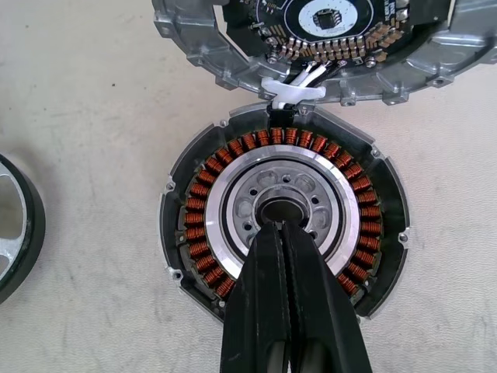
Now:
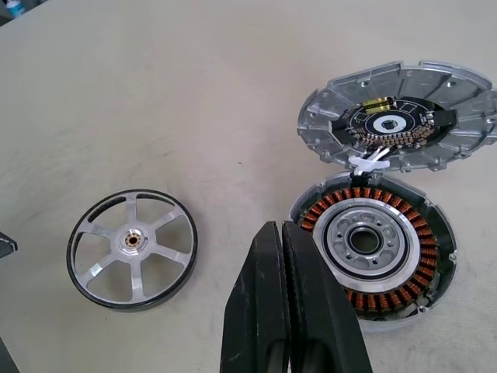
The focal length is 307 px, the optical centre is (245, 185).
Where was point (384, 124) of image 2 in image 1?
[317, 18]
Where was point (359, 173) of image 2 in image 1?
[281, 106]
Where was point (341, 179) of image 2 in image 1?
[253, 115]
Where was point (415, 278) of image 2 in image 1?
[350, 269]
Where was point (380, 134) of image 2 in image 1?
[312, 38]
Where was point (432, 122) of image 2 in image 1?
[403, 15]
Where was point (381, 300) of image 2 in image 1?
hidden
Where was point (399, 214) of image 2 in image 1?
[334, 171]
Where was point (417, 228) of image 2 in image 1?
[357, 191]
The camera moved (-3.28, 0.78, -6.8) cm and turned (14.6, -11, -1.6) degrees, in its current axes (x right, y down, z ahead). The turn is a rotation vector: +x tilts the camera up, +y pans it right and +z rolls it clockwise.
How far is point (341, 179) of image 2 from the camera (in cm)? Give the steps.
Match in image 1: (253, 115)
Lens distortion: small
Corrected for the turn = (253, 115) rotated by (-14.6, 11, 1.6) degrees = (313, 195)
Parallax in x = 313 - 341 = -28 px
Pixels from centre = 313 - 245 = 68 px
Depth = (focal length × move right - pixels from centre × move ahead) / parallax = (307 × (-3.28) - 68 × (-6.8)) / (-28) = (-1006.96 - (-462.4)) / (-28) = -544.56 / (-28) = 19.4 cm
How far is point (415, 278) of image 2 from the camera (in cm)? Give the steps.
Match in image 1: (350, 269)
Lens distortion: small
Corrected for the turn = (350, 269) rotated by (-14.6, 11, 1.6) degrees = (436, 380)
Parallax in y = 380 - 278 = 102 px
Pixels from centre = 380 - 185 = 195 px
Depth = (focal length × move down - pixels from centre × move ahead) / parallax = (307 × 0.78 - 195 × (-6.8)) / 102 = (239.46 - (-1326)) / 102 = 1565.46 / 102 = 15.3 cm
